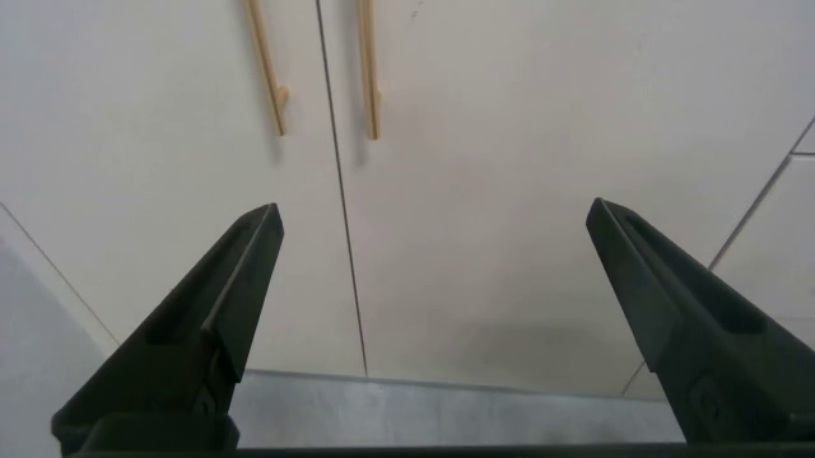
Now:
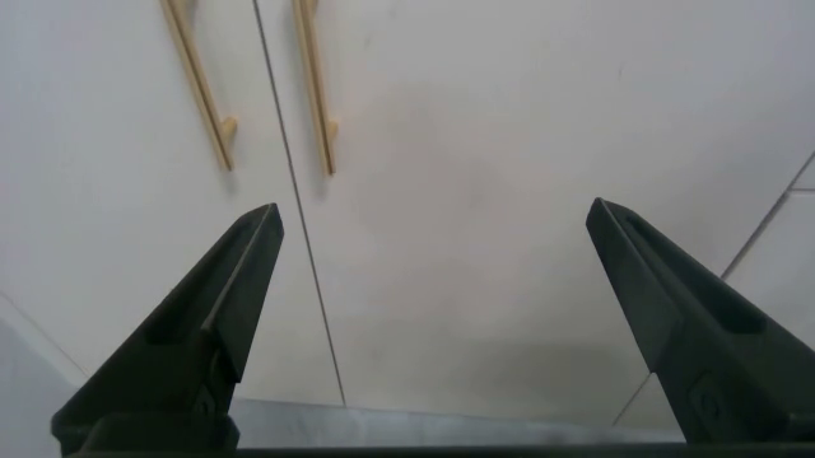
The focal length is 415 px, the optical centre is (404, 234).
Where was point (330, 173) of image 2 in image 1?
[374, 139]
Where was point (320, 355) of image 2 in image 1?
[347, 325]
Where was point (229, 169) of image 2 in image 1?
[281, 134]
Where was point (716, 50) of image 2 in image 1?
[727, 21]
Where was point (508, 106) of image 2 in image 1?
[539, 74]
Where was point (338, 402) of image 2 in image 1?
[360, 373]
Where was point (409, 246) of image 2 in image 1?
[440, 211]
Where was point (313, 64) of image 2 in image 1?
[367, 34]
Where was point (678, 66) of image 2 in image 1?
[692, 36]
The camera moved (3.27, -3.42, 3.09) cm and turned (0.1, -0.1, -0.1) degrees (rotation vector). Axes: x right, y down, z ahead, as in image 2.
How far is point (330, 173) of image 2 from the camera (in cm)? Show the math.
Match in image 1: (374, 139)
Lens distortion: small
With the camera's turn undone = (374, 139) rotated by (-0.1, 0.1, 0.1) degrees = (375, 140)
Shift in x = 375 - 330 = 45 px
Pixels from centre = 375 - 404 = -29 px
Depth = (focal length * move right - pixels from centre * move ahead) / shift = (415 * 3.27 - (-29) * 3.09) / 45 = (1357.05 - (-89.61)) / 45 = 1446.66 / 45 = 32.1 cm
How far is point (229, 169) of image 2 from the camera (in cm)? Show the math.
Match in image 1: (281, 134)
Lens distortion: small
With the camera's turn undone = (281, 134) rotated by (-0.1, 0.1, 0.1) degrees = (282, 135)
Shift in x = 282 - 229 = 53 px
Pixels from centre = 282 - 404 = -122 px
Depth = (focal length * move right - pixels from centre * move ahead) / shift = (415 * 3.27 - (-122) * 3.09) / 53 = (1357.05 - (-376.98)) / 53 = 1734.03 / 53 = 32.7 cm
